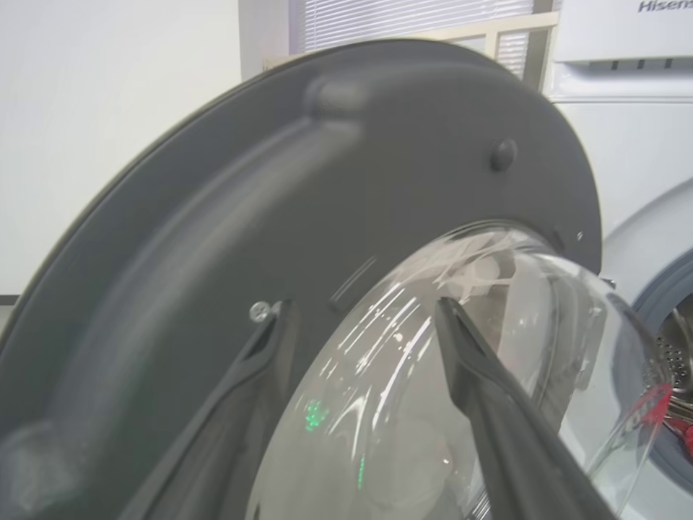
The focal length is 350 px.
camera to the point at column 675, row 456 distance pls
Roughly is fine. The estimated depth of the point at column 675, row 456 from the camera is 14 in.
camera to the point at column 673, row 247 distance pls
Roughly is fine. The estimated depth of the point at column 673, row 247 from the camera is 13 in.
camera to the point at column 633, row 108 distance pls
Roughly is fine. The estimated depth of the point at column 633, row 108 from the camera is 13 in.
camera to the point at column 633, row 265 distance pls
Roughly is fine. The estimated depth of the point at column 633, row 265 from the camera is 14 in.
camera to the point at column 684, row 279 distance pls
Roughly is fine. The estimated depth of the point at column 684, row 279 from the camera is 13 in.
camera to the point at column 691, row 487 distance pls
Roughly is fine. The estimated depth of the point at column 691, row 487 from the camera is 14 in.
